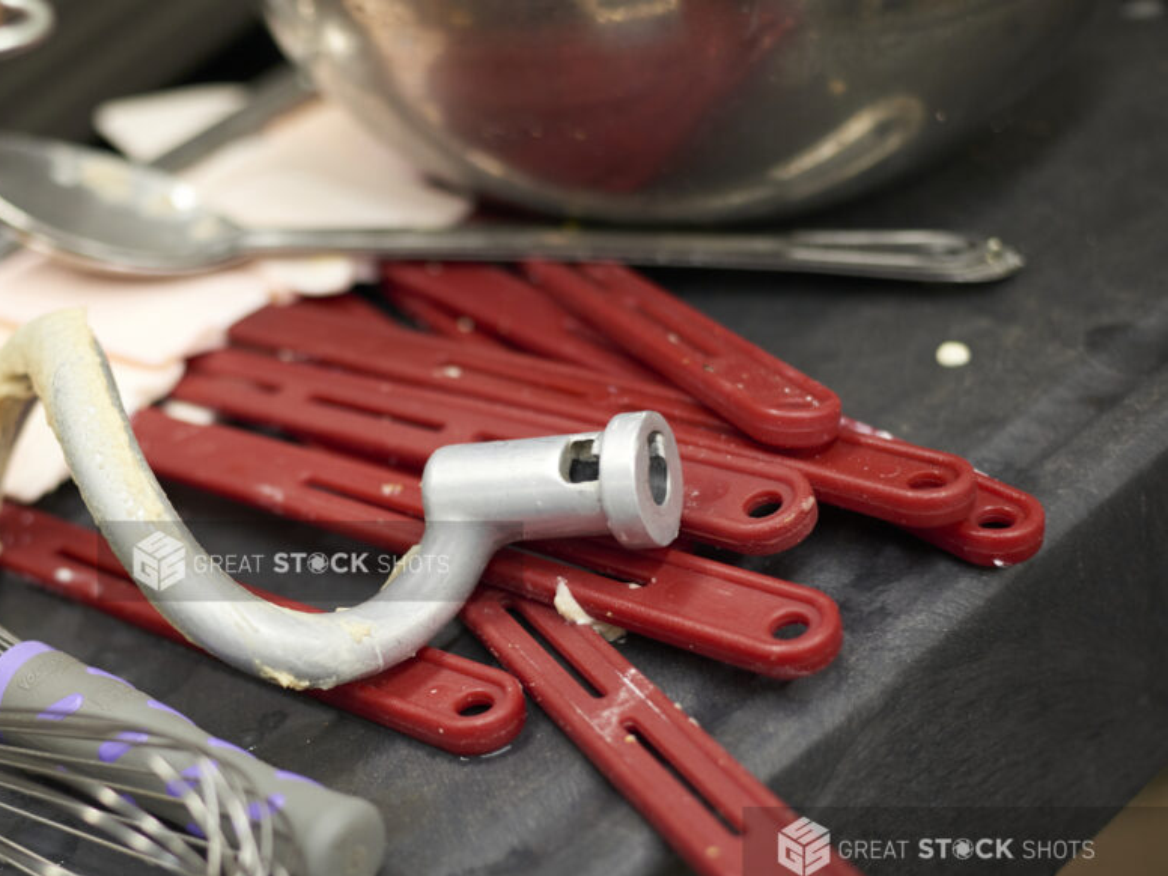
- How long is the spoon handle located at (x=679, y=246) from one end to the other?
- approx. 24.8 centimetres
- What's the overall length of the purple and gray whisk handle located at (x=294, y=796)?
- approx. 10.5 centimetres
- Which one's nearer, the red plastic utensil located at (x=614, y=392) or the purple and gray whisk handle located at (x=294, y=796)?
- the purple and gray whisk handle
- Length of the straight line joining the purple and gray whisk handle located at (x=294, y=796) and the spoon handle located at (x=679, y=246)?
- approx. 26.2 centimetres
